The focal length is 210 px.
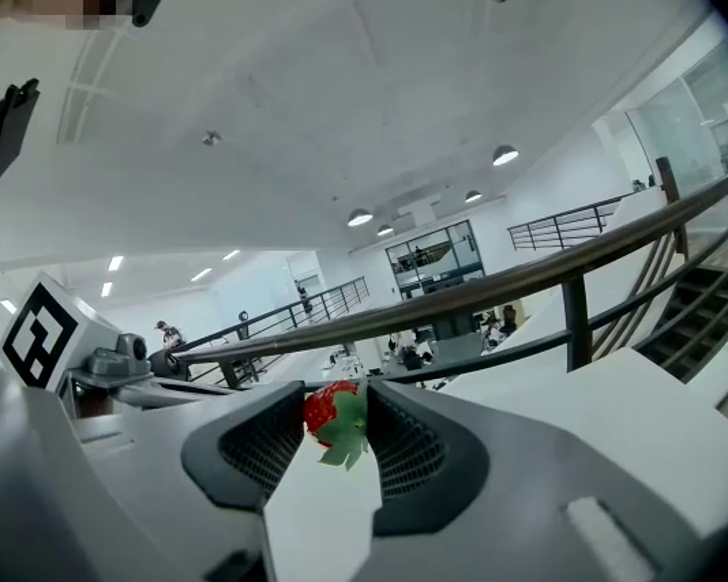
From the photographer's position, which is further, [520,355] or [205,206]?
[205,206]

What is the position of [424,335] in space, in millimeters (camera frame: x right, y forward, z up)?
(2566, 8555, -1892)

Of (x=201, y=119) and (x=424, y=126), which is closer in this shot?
(x=201, y=119)

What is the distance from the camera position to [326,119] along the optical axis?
251.7 centimetres

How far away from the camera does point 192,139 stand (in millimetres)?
1699

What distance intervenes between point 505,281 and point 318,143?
3.617m

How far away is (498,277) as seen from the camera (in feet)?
1.604

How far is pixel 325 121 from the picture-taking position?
255.6cm

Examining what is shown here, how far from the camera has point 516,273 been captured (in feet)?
1.545

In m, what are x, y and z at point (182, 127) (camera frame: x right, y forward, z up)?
(-2.096, 1.464, 1.947)

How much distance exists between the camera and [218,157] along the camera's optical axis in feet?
7.205

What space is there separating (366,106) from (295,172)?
1.695m

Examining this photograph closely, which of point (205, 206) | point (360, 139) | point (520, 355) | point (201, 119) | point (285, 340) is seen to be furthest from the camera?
point (360, 139)

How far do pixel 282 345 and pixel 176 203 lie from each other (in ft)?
9.099

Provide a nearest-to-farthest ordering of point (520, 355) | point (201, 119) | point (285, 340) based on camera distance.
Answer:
point (520, 355) < point (285, 340) < point (201, 119)

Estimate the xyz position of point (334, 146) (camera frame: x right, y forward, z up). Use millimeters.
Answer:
(-468, 3152, 2554)

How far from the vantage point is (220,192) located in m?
2.506

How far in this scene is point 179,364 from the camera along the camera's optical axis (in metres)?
0.904

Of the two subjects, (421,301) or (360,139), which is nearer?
(421,301)

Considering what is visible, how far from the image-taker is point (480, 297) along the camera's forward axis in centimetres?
50.0

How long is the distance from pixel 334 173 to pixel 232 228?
2.350 metres

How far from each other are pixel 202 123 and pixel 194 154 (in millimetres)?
526

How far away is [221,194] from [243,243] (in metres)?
0.868
